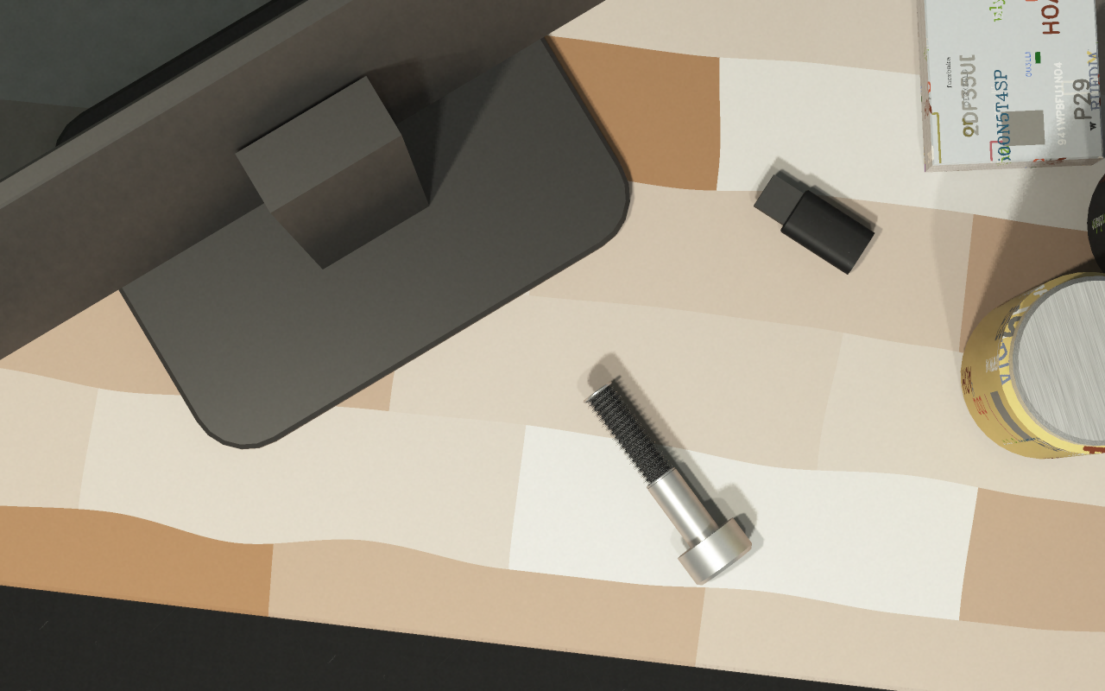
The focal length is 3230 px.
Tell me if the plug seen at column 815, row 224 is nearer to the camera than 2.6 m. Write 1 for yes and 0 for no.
1
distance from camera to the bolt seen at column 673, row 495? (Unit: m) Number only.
1.42
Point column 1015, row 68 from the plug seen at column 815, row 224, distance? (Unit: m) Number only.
0.11
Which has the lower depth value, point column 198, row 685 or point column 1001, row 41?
point column 1001, row 41
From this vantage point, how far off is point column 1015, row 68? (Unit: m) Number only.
1.42
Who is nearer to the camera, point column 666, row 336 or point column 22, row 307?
point column 22, row 307
